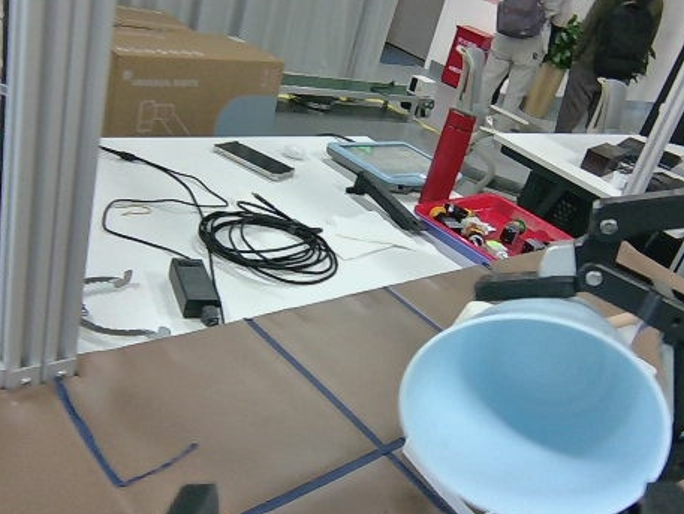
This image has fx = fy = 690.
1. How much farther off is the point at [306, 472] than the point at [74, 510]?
3.8 inches more distance.
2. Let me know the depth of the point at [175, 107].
121.0 inches or so.
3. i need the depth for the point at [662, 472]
10.7 inches from the camera.
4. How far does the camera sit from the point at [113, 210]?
Somewhere near 44.2 inches.
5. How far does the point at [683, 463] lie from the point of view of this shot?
I'd say 10.7 inches.
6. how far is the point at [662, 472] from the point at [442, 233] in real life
42.6 inches
